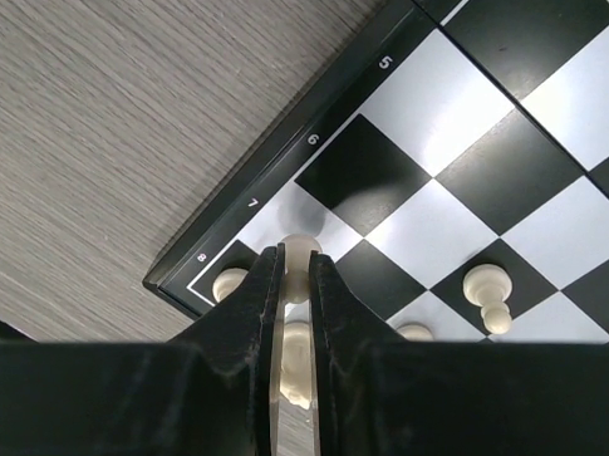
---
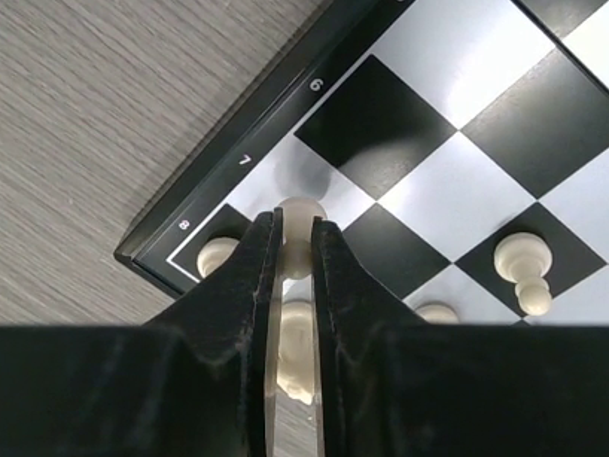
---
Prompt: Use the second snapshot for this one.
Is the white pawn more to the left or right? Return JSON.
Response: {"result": "right"}

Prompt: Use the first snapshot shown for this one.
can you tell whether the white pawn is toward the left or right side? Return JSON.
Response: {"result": "right"}

